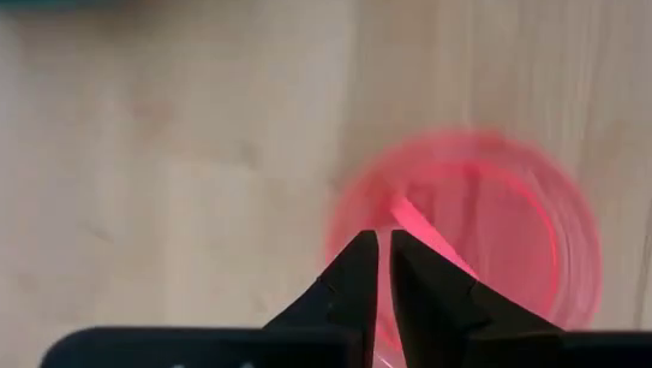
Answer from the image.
Find the distance between the pink plate at x=471, y=224 and the camera. 0.223 meters.
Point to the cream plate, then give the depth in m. Not in frame.
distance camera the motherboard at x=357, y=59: Can't see any motherboard.
